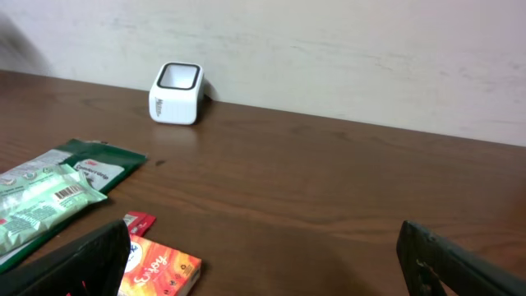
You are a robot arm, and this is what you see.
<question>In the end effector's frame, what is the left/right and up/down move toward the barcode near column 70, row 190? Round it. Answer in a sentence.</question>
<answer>Move the gripper 21 cm left and 9 cm down.</answer>
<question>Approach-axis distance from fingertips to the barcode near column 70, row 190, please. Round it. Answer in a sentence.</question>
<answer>The barcode near column 70, row 190 is 17 cm ahead.</answer>
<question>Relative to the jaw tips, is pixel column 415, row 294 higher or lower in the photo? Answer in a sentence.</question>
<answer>In the photo, pixel column 415, row 294 appears lower than the jaw tips.</answer>
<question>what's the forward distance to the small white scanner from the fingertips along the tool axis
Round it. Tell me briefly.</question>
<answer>Around 41 cm forward.</answer>
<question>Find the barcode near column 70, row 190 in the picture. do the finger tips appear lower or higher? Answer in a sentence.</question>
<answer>The finger tips are lower in the picture.</answer>
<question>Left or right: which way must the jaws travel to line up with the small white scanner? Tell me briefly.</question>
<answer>Left.</answer>
